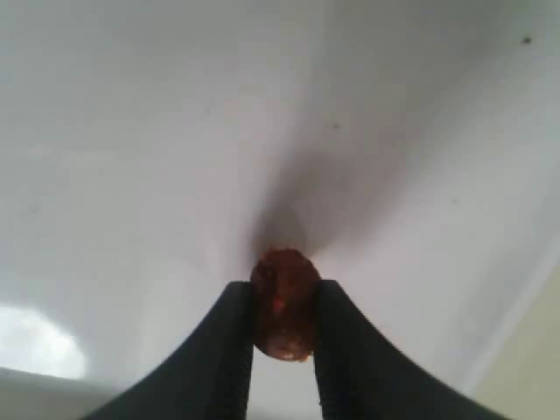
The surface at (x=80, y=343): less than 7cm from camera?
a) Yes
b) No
b) No
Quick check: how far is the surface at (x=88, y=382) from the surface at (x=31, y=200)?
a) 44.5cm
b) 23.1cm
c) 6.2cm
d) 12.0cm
c) 6.2cm
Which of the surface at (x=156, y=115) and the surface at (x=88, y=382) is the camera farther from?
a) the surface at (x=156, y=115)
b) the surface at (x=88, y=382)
b) the surface at (x=88, y=382)
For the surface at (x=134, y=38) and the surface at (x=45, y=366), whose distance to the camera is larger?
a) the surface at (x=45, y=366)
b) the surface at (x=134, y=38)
a) the surface at (x=45, y=366)
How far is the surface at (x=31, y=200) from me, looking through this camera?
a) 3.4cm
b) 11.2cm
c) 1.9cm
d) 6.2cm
b) 11.2cm
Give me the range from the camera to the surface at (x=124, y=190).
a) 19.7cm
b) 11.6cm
b) 11.6cm
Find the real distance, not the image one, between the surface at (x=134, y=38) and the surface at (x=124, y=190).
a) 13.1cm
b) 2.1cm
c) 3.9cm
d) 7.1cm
c) 3.9cm
